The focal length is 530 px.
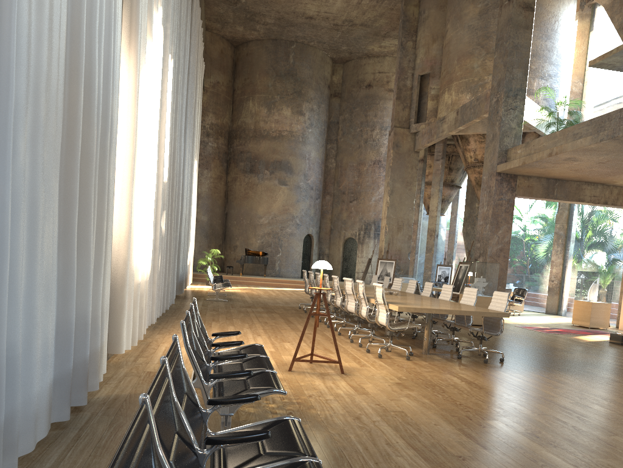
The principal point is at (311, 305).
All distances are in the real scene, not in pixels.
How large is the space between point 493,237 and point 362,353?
7.65 meters

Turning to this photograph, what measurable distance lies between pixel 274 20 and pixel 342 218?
379 inches

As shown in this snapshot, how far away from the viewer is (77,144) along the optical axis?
11.2 feet

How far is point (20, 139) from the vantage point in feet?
8.44

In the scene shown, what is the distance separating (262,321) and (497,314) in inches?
192

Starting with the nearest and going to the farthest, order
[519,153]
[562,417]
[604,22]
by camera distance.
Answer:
[562,417], [519,153], [604,22]

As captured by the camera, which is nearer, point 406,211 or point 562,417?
point 562,417

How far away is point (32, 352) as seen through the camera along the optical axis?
2.93 meters

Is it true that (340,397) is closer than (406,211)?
Yes

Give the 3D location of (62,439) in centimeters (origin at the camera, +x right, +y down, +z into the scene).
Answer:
(-162, 86, 348)

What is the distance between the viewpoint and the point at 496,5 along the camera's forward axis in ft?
53.9

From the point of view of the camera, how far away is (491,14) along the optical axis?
54.2 ft

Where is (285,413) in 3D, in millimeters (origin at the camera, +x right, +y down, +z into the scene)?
(-219, 885, 4427)

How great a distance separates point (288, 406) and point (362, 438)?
912 mm

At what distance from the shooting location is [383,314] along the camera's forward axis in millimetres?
7621

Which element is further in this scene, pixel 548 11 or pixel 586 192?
pixel 548 11

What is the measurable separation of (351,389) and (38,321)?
127 inches

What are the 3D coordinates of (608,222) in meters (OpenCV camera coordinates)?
(21.88, -6.16, 39.45)

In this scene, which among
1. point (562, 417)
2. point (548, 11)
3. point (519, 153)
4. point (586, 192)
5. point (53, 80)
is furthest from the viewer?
point (548, 11)

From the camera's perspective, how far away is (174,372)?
2.39 m

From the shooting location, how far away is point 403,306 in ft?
23.3

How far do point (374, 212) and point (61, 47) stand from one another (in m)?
24.5

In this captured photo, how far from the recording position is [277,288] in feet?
74.3
